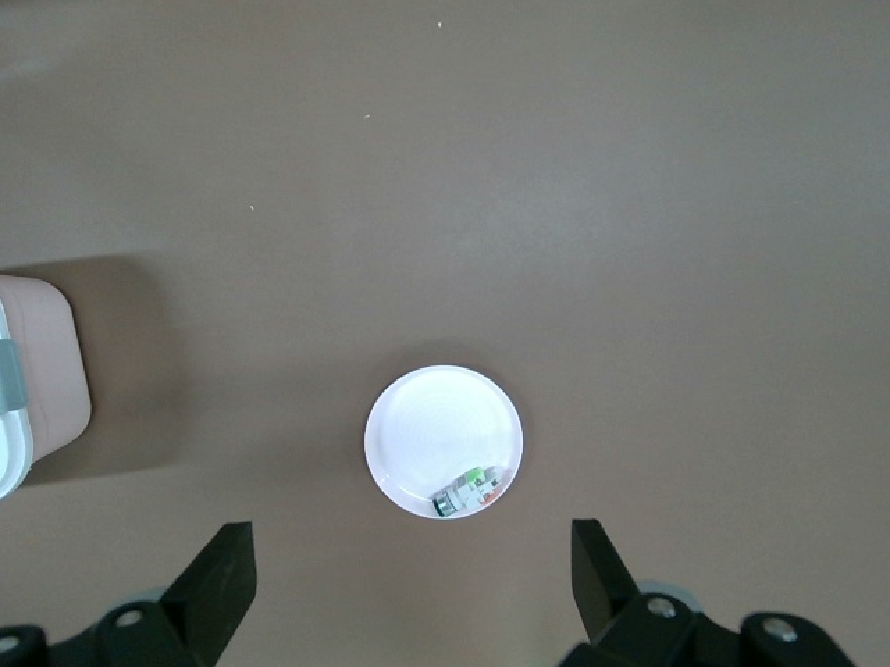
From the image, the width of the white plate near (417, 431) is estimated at 7.3 inches.
